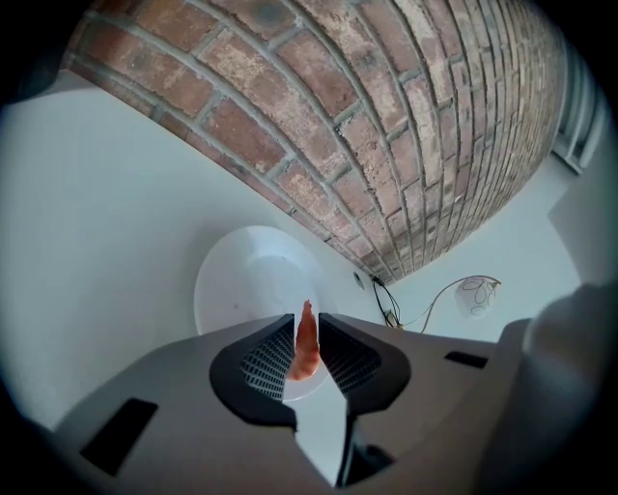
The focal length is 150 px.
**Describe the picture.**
A gripper holds a small orange-pink object over a round white item on a pale surface, with a brick wall beyond.

**distance camera the white plate at pixel (241, 280)**
Around 12 centimetres.

**I need to know: is the shrimp at pixel (305, 351) over 5.2 centimetres from the camera? (yes/no)**
Yes.

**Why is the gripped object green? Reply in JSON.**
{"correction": "The gripped object is not green; it is orange-pink."}

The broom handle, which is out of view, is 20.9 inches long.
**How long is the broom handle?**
20.9 inches

**How much distance separates the camera from pixel (351, 365)?**
Around 7 centimetres.

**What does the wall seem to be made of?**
It seems to be made of bricks with mortar between them.

